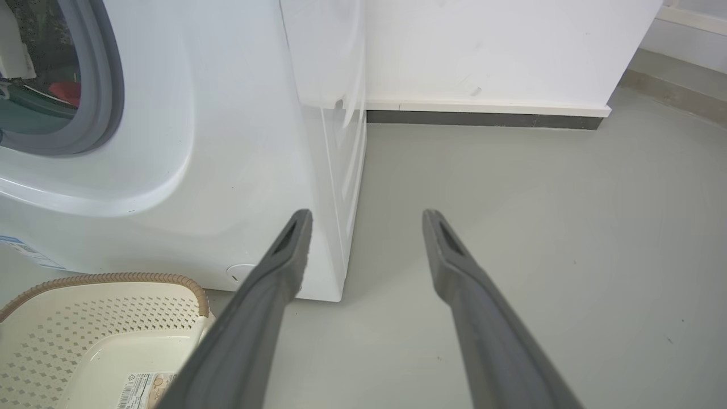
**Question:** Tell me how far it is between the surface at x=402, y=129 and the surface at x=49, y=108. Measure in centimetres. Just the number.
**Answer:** 74.4

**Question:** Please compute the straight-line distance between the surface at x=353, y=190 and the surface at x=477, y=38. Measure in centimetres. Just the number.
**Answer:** 49.8

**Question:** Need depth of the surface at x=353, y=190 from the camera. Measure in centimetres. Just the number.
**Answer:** 56.2

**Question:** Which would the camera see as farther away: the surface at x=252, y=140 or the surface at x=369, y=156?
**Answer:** surface at x=369, y=156

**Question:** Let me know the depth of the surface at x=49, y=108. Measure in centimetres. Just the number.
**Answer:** 33.0

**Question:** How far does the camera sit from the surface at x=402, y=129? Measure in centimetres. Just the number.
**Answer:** 85.5

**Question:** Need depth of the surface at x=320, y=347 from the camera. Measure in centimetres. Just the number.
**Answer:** 44.6

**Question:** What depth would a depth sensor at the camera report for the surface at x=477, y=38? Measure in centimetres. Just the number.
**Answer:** 67.9

